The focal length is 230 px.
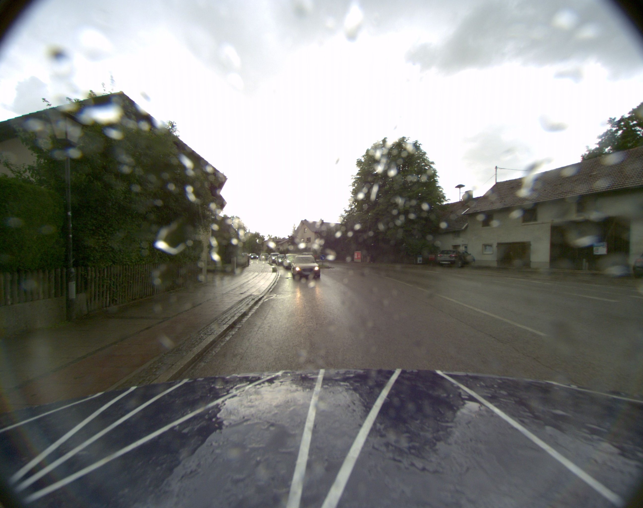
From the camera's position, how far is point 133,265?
21.0ft

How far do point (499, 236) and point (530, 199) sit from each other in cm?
364

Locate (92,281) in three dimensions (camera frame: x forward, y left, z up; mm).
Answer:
(5127, 5233, -564)

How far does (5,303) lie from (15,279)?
43 centimetres

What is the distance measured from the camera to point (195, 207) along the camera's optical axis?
26.0 feet

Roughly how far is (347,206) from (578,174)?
2142 centimetres

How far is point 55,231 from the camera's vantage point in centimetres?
435

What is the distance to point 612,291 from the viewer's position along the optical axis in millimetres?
8258

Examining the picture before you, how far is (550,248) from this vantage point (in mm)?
17405

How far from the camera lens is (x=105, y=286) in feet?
17.9

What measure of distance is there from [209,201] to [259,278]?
7003 millimetres

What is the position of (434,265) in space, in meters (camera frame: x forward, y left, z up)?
(23.21, -11.45, -0.90)

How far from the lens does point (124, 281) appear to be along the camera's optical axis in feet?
19.8

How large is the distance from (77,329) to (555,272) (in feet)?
76.6

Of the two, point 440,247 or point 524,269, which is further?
point 440,247

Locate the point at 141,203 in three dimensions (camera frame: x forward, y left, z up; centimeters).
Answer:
(613, 493, 143)

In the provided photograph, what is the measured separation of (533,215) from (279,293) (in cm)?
2150

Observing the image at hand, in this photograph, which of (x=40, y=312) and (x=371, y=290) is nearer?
(x=40, y=312)

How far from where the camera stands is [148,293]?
7.01 m

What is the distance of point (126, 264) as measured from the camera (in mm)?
6122

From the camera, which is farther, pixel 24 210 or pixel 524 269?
pixel 524 269

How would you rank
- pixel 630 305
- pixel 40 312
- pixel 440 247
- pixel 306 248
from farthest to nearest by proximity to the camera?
pixel 306 248
pixel 440 247
pixel 630 305
pixel 40 312

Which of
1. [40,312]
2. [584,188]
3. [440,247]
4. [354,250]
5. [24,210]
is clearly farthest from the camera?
[354,250]
